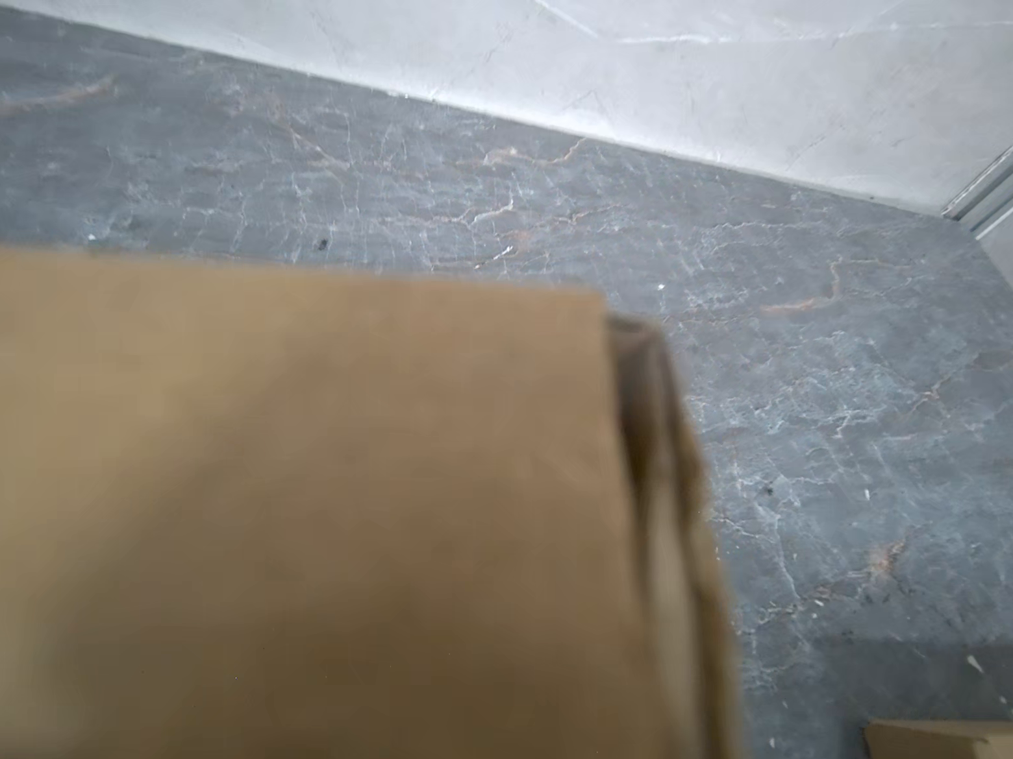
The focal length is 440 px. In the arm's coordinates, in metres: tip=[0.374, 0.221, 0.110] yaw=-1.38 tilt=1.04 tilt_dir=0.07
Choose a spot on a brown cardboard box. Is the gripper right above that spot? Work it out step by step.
Brown cardboard box: pixel (916, 750)
Going straight down, the gripper lands at: (494, 664)
Gap right in the picture ≈ 0.166 m
Gap up in the picture ≈ -0.029 m
Picture right, in the arm's axes = (cos(yaw), sin(yaw)) = (cos(-1.38), sin(-1.38)) = (0.190, -0.982)
Picture up, in the arm's axes = (-sin(yaw), cos(yaw)) = (0.982, 0.190)
Move = gap right * picture right + gap up * picture up = 0.166 * (0.190, -0.982) + (-0.029) * (0.982, 0.190) = (0.003, -0.169) m
Goal = tip + move = (0.374, 0.221) + (0.003, -0.169) = (0.377, 0.052) m
Distance to move = sqrt(0.003^2 + (-0.169)^2) = 0.169 m
Lined up (within 0.02 m)? 0.169 >= 0.02, so no
